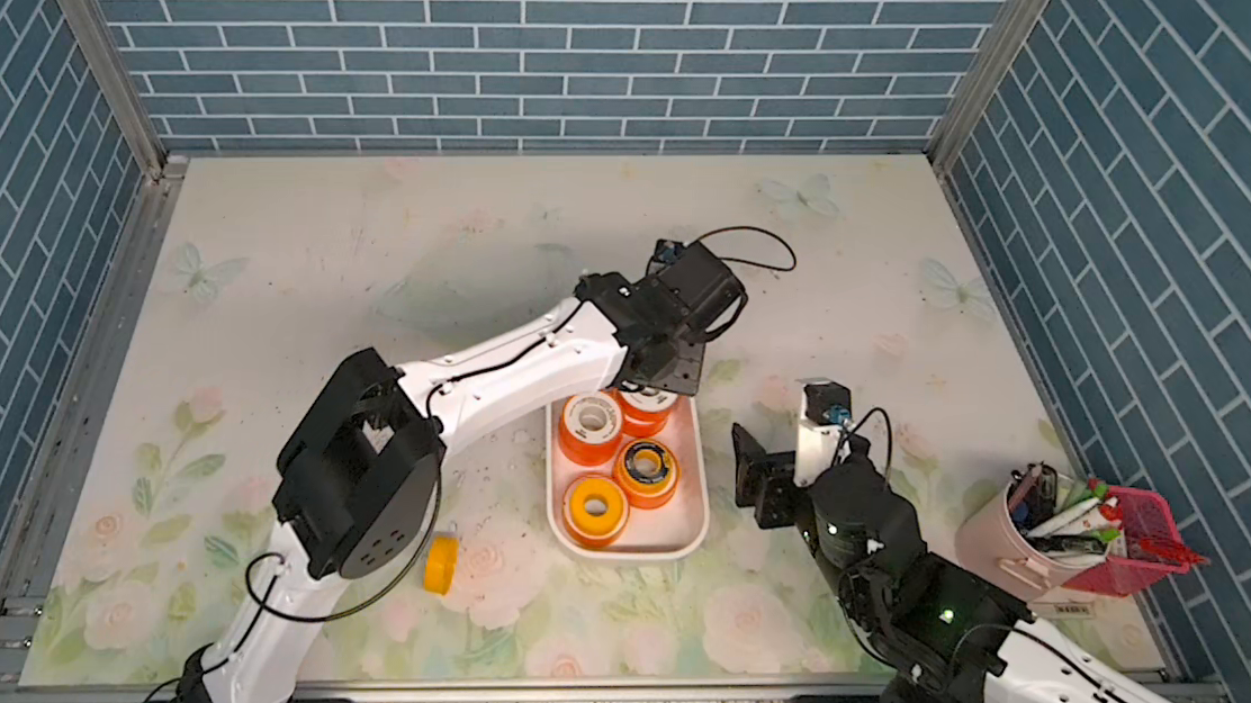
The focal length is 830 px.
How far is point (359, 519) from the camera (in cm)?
51.4
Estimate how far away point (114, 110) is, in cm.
117.4
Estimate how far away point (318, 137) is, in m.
1.25
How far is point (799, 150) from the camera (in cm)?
127.5
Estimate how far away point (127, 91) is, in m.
1.15
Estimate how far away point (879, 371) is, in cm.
102.4
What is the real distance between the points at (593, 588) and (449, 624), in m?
0.15
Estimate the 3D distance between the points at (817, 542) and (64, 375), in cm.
89.7
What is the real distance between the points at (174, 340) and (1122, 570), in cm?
106.8
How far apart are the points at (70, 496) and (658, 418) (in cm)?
66.2
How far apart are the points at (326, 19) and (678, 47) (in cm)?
47.2
